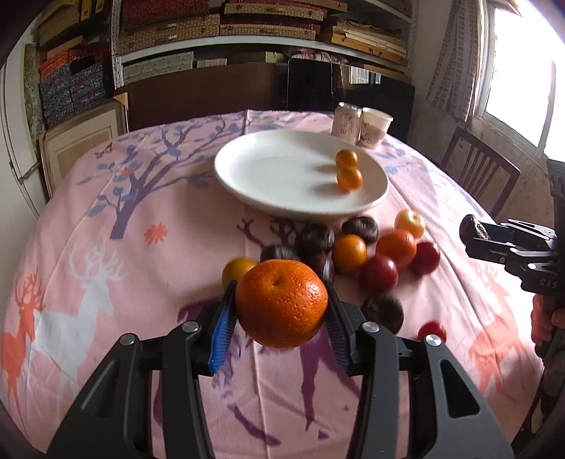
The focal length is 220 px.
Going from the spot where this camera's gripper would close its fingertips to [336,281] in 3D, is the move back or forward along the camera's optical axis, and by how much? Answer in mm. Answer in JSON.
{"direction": "forward", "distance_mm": 72}

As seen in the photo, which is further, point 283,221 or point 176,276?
point 283,221

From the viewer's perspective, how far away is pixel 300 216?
0.731ft

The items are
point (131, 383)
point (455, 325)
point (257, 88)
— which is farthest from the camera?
point (257, 88)

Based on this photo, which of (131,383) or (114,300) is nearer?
(131,383)

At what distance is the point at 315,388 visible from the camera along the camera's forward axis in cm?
13.1

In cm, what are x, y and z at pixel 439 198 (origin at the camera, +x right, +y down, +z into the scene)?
(29.4, -6.2, 31.7)

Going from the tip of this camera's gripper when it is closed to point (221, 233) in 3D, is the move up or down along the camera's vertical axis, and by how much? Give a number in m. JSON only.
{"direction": "up", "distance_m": 0.033}

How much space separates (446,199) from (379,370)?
1.319ft

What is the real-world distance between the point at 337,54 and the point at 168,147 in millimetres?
1321

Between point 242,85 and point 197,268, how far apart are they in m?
1.104

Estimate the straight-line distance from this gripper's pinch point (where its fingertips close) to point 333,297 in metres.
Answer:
0.040

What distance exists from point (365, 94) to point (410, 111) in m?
0.428

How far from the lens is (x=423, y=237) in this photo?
0.825ft

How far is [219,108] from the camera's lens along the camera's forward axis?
0.991 m

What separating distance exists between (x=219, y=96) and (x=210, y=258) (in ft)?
3.512

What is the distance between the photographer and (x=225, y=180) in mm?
243

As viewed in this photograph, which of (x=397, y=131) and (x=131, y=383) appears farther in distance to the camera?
(x=397, y=131)

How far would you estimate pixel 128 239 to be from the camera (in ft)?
0.708

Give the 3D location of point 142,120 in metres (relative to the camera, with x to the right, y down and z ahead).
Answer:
(-0.720, -0.587, 0.862)

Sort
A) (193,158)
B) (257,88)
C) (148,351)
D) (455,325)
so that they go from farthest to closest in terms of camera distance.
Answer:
(257,88)
(193,158)
(455,325)
(148,351)

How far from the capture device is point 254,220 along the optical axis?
0.826 ft

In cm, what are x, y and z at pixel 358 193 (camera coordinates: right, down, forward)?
(11.5, -5.6, 29.8)

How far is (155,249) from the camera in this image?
8.28 inches

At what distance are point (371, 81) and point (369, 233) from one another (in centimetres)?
131.1

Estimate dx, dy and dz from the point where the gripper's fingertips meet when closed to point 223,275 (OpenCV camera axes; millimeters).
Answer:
(-44, -1, 35)

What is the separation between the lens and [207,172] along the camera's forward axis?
1.066 ft
